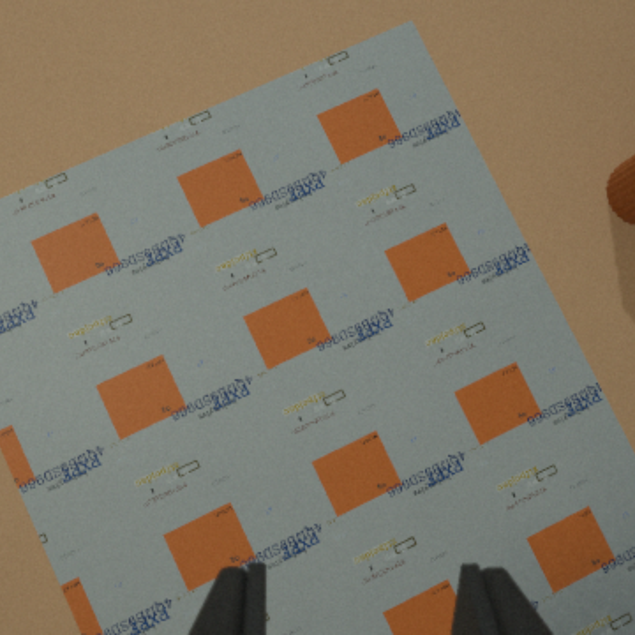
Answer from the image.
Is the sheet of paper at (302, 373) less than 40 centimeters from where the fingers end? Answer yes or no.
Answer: yes
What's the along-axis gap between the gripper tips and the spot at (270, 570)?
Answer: Approximately 13.0 centimeters.
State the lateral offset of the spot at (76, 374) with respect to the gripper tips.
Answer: It's 8.7 centimeters left.
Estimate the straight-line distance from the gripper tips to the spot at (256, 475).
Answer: Around 17.9 centimeters to the spot at (256, 475).
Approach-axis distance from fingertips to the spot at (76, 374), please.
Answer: I'd say 16.7 centimeters.
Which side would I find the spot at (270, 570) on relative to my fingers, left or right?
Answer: The spot at (270, 570)? left.
